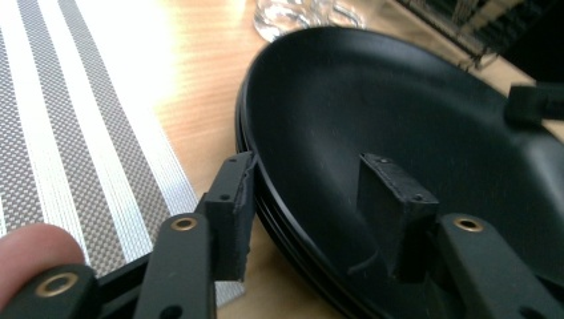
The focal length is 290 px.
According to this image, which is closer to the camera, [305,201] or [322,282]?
[322,282]

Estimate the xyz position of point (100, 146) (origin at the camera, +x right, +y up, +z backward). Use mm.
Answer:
(-90, 6, -144)

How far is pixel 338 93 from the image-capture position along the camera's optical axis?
0.642 ft

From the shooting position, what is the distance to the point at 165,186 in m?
0.14

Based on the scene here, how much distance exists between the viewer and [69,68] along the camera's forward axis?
6.69 inches

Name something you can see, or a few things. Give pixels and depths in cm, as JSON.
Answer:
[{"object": "plates", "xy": [414, 126], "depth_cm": 21.0}]

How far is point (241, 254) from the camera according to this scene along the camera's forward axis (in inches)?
2.95

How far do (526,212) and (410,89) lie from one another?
11.0 cm

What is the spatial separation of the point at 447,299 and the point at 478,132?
0.639 ft

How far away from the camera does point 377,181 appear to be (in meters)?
0.09

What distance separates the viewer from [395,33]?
0.36 metres

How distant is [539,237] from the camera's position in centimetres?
16.8

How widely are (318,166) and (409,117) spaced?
3.88 inches

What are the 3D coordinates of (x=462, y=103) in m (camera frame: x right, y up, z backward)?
(0.139, 0.043, -0.219)

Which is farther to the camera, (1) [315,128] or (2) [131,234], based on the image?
(1) [315,128]

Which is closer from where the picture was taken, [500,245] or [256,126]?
[500,245]

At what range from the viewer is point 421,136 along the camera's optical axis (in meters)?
0.21
